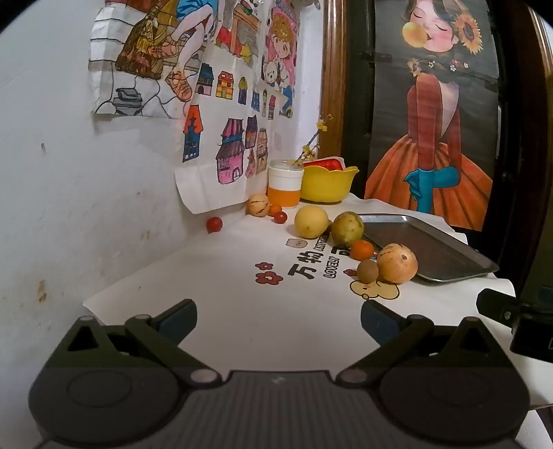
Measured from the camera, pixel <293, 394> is 0.054 meters away.
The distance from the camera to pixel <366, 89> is 0.873 meters.
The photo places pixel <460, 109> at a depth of 0.775 meters.
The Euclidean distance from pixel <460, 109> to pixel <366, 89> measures 0.431 meters.
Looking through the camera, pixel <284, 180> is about 0.580 meters away.
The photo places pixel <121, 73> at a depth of 0.181 meters.
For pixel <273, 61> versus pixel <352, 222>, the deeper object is pixel <273, 61>.
